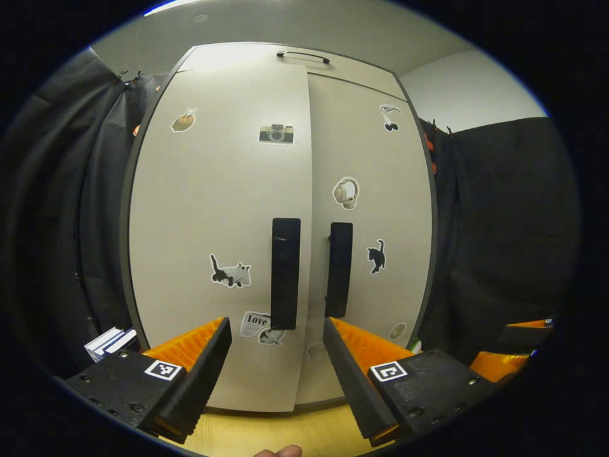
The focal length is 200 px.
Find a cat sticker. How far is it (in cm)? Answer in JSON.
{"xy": [233, 277], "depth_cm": 24.0}
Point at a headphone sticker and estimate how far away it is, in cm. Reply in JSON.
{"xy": [346, 189], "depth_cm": 27.4}
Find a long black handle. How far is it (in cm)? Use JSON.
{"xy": [340, 238], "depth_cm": 24.9}
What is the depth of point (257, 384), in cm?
24.0
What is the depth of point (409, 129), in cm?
29.7
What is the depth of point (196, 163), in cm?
23.2
